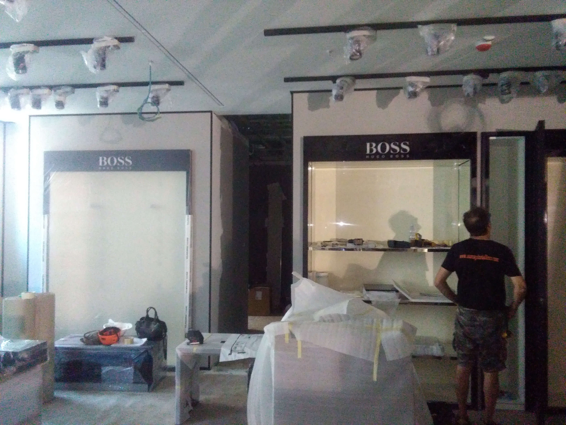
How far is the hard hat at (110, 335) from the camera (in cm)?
458.1
